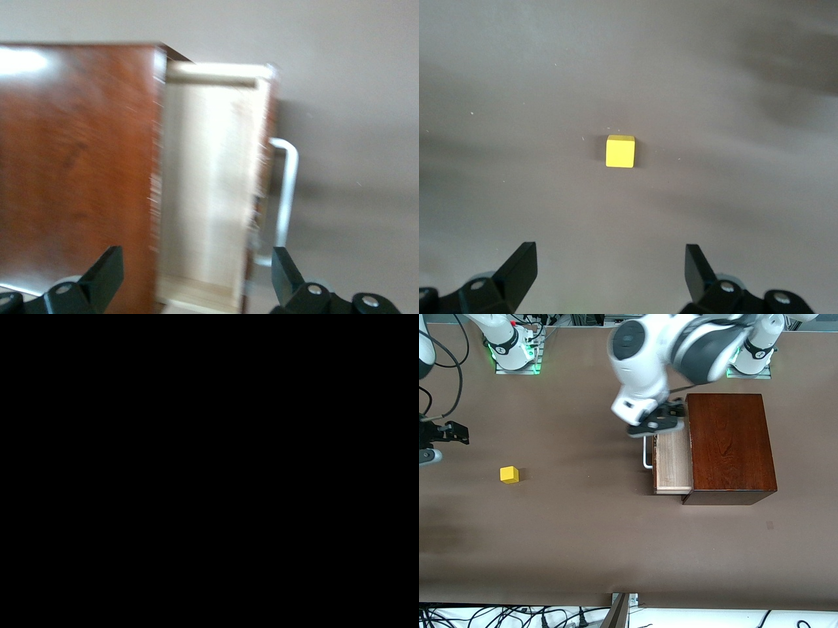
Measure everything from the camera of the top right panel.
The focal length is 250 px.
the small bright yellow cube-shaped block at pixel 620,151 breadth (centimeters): 5
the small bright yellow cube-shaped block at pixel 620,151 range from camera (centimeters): 45
